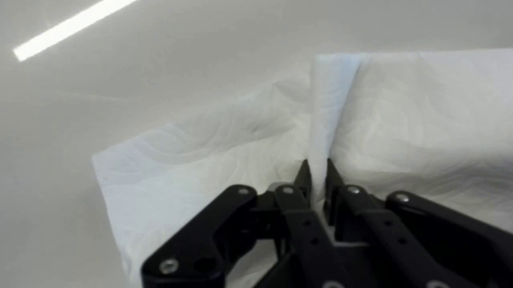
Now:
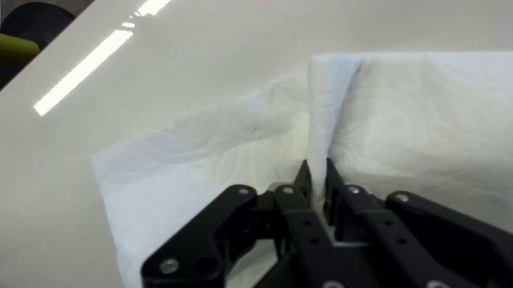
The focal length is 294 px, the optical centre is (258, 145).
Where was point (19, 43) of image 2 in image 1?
out of view
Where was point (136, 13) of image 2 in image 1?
out of view
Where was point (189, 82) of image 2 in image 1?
[138, 13]
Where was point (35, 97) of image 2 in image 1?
out of view
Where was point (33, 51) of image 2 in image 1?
out of view
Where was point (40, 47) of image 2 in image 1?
out of view
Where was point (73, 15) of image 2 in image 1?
out of view
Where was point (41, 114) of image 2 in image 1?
out of view
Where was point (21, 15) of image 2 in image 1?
out of view
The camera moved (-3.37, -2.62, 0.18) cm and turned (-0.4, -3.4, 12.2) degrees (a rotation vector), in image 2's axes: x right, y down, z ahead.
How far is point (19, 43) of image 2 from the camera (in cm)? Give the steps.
Same point in image 1: out of view, so can't triangulate
Depth ~ 99.7 cm
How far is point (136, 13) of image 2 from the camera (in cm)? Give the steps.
Same point in image 1: out of view, so can't triangulate
Depth ~ 17.2 cm
